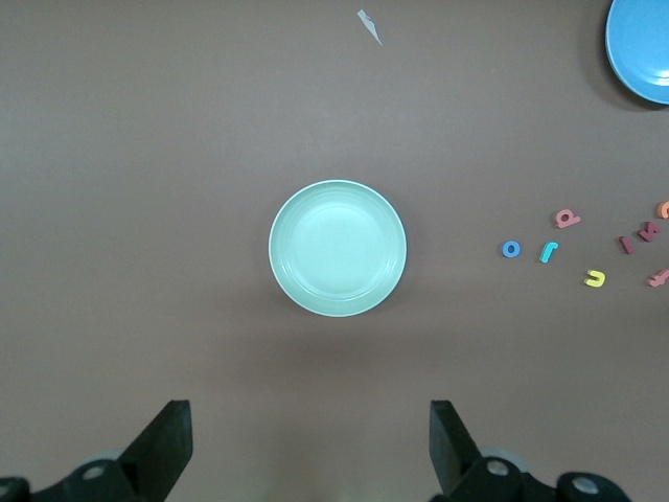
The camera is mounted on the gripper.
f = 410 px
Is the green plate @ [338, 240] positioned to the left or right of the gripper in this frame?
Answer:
right
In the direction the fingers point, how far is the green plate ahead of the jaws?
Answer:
44 centimetres
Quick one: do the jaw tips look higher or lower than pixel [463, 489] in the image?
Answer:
higher
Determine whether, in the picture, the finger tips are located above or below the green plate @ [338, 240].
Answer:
below
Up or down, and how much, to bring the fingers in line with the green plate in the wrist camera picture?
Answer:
up: 5 centimetres
